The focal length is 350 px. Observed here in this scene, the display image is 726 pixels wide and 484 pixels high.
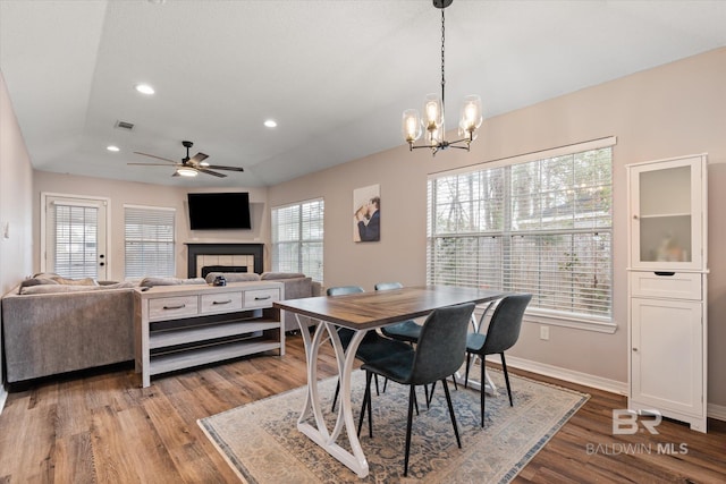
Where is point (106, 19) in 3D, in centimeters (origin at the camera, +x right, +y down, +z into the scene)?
(-172, -149, 233)

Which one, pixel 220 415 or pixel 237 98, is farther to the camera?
pixel 237 98

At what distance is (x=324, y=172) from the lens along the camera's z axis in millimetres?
5879

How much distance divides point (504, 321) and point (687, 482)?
115 centimetres

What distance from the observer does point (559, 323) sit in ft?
10.5

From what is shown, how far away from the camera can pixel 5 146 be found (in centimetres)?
303

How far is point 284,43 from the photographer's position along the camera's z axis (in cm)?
263

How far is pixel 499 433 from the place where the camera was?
88.3 inches

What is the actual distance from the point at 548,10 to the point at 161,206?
24.0ft

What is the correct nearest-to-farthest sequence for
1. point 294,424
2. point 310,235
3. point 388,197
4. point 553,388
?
point 294,424
point 553,388
point 388,197
point 310,235

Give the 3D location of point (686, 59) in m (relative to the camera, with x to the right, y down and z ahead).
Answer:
(2.37, -1.34, 2.55)

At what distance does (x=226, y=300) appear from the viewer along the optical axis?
354 centimetres

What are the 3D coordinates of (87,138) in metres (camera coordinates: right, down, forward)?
(-3.75, -1.41, 4.75)

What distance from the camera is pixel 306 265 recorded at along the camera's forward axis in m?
6.45

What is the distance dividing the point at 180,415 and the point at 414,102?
137 inches

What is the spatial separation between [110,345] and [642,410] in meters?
4.44

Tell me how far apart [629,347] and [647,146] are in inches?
61.0

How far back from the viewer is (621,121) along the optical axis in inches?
112

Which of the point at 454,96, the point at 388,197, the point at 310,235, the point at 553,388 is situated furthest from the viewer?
the point at 310,235

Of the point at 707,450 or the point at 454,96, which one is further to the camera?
the point at 454,96

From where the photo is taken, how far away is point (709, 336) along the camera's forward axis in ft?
8.04

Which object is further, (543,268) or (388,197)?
(388,197)

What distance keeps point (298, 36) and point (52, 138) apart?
400cm
